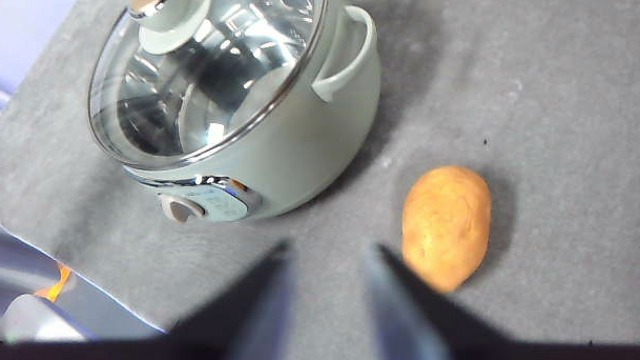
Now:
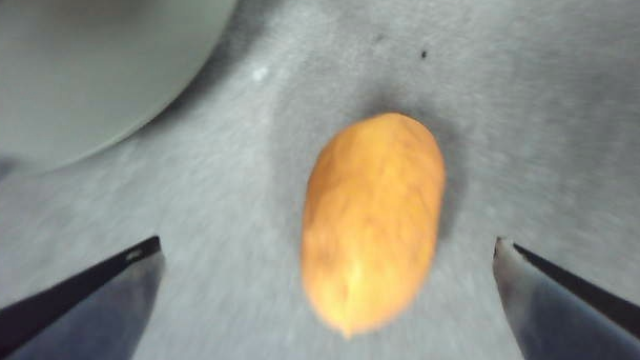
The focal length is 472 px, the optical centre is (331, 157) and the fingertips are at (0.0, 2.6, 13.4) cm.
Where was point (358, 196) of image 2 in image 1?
[428, 202]
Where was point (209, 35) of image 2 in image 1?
[357, 138]
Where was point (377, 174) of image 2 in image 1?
[439, 189]
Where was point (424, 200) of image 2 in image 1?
[467, 202]
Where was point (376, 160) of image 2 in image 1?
[438, 183]
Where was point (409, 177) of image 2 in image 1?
[458, 191]
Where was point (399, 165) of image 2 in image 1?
[452, 185]
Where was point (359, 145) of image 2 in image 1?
[430, 178]
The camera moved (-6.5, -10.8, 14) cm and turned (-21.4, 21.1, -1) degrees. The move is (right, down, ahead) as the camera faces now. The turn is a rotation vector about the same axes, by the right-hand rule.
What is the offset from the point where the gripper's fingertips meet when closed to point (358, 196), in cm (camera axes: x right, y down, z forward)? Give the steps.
Same point in image 1: (428, 202)
Lens distortion: small
Without the rotation = (428, 202) rotated by (21.4, -21.1, 1) degrees = (251, 20)
Shift in y = 20 - 196 = -176 px
Pixels from centre = 20 - 157 = -137 px
Depth = (focal length · move down - pixels from centre · move ahead) / shift = (472 · (-10.8) - (-137) · 14) / (-176) = (-5097.6 - (-1918)) / (-176) = -3179.6 / (-176) = 18.1 cm
Right of the camera = (x - centre x) · depth / focal length = (358 - 331) · 18.1 / 472 = 1.0 cm
Down from the camera = (y - centre y) · depth / focal length = (196 - 157) · 18.1 / 472 = 1.5 cm
Offset = (right, down, depth) - fingertips = (1.0, 1.5, 18.1) - (0.0, 2.6, 13.4) = (1.0, -1.1, 4.7) cm
Between the fingers? no
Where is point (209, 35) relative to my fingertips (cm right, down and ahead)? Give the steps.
Same point in image 1: (357, 138)
Lens distortion: small
Without the rotation = (357, 138) rotated by (21.4, -21.1, 1) degrees = (172, -60)
Shift in y = -60 - 35 = -95 px
Pixels from centre = -60 - 157 = -217 px
Depth = (focal length · move down - pixels from centre · move ahead) / shift = (472 · (-10.8) - (-217) · 14) / (-95) = (-5097.6 - (-3038)) / (-95) = -2059.6 / (-95) = 21.7 cm
Right of the camera = (x - centre x) · depth / focal length = (209 - 331) · 21.7 / 472 = -5.6 cm
Down from the camera = (y - centre y) · depth / focal length = (35 - 157) · 21.7 / 472 = -5.6 cm
Offset = (right, down, depth) - fingertips = (-5.6, -5.6, 21.7) - (0.0, 2.6, 13.4) = (-5.6, -8.2, 8.3) cm
Between the fingers? no
